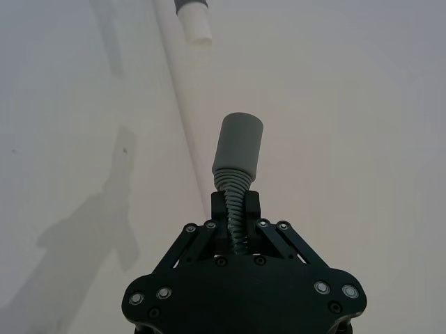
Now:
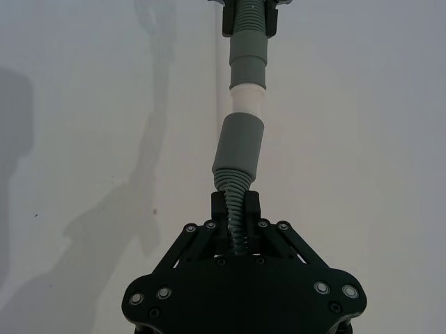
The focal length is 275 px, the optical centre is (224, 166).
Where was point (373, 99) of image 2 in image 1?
[304, 21]
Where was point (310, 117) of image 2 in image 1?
[252, 50]
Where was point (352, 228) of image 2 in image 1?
[304, 140]
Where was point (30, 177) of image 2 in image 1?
[2, 118]
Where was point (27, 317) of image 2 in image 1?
[36, 227]
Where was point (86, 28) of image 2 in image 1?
out of view
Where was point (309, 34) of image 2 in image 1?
out of view
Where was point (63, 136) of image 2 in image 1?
[21, 83]
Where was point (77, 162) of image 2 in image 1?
[40, 105]
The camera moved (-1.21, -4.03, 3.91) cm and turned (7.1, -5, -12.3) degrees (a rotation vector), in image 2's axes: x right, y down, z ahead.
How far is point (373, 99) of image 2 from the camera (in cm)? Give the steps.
Same point in image 1: (304, 21)
Lens distortion: small
Without the rotation = (304, 21) rotated by (-7.1, 5, 12.3) degrees = (351, 80)
Shift in x = 351 − 373 = -22 px
Pixels from centre = 351 − 224 = 127 px
Depth = (focal length × move right − pixels from centre × move ahead) / shift = (275 × (-1.21) − 127 × 3.91) / (-22) = (-332.75 − 496.57) / (-22) = -829.32 / (-22) = 37.7 cm
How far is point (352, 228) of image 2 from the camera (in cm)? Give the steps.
Same point in image 1: (304, 140)
Lens distortion: small
Without the rotation = (304, 140) rotated by (-7.1, 5, 12.3) degrees = (331, 194)
Shift in y = 194 − 228 = -34 px
Pixels from centre = 194 − 166 = 28 px
Depth = (focal length × move down − pixels from centre × move ahead) / shift = (275 × (-4.03) − 28 × 3.91) / (-34) = (-1108.25 − 109.48) / (-34) = -1217.73 / (-34) = 35.8 cm
